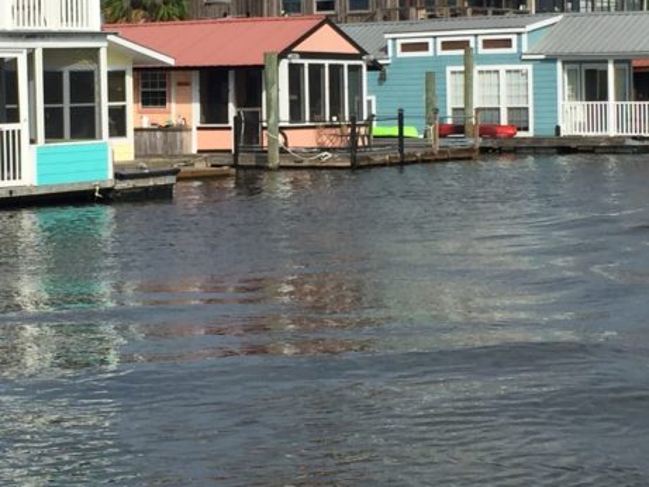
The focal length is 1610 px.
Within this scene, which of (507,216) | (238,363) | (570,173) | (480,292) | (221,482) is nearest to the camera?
(221,482)

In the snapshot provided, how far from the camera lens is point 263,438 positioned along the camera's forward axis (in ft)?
38.4

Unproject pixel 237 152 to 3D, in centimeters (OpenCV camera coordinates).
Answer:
(-246, -256, 4543)

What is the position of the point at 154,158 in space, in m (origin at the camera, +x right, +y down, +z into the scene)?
(-4.82, -2.41, 45.45)

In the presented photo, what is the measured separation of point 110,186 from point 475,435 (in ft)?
71.7

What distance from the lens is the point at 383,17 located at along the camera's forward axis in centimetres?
6775

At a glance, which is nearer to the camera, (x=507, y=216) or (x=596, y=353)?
(x=596, y=353)

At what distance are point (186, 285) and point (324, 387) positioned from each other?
6.75 metres

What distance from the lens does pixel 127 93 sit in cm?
4040

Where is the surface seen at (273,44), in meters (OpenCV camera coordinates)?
(-1.45, -5.73, 46.17)

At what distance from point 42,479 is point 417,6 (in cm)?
6041

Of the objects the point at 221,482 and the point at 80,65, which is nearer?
the point at 221,482

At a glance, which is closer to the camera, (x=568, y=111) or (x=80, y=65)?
(x=80, y=65)

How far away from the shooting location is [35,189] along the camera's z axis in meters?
30.6

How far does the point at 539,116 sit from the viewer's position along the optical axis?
54445 mm

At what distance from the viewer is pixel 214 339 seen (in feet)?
51.8

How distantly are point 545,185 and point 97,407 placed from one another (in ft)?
85.6

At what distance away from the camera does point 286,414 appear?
12.5 metres

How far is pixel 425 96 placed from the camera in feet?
171

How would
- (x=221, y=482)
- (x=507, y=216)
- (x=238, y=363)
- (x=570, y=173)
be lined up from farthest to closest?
(x=570, y=173)
(x=507, y=216)
(x=238, y=363)
(x=221, y=482)

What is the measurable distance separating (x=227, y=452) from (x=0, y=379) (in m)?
3.32

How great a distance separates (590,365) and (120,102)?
26897 mm

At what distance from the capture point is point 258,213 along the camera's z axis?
101ft
